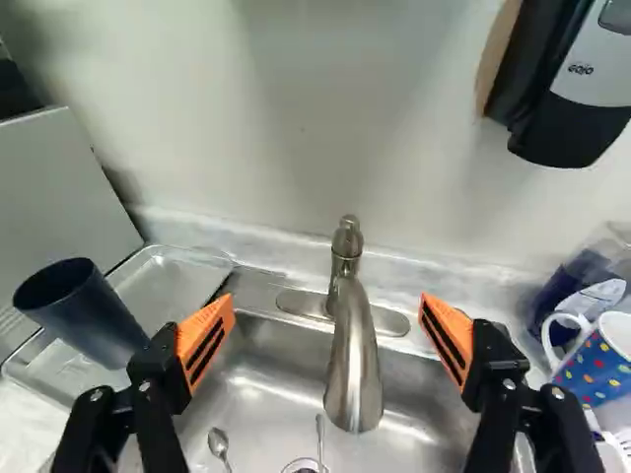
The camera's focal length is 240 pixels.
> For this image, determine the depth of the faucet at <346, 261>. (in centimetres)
It's 35 cm away.
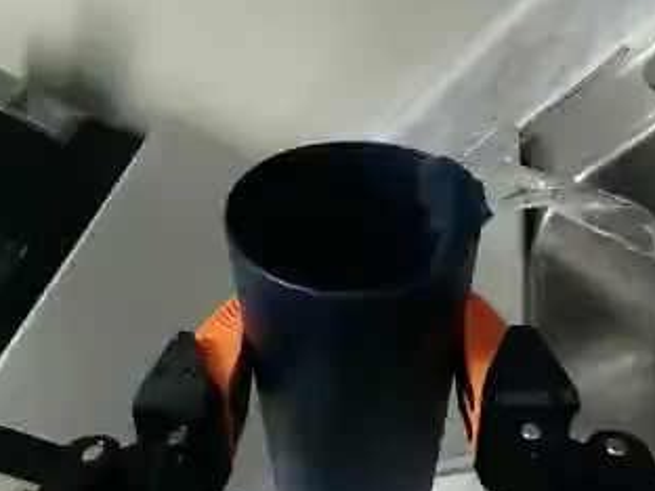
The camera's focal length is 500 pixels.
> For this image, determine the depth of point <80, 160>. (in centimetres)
It's 52 cm away.
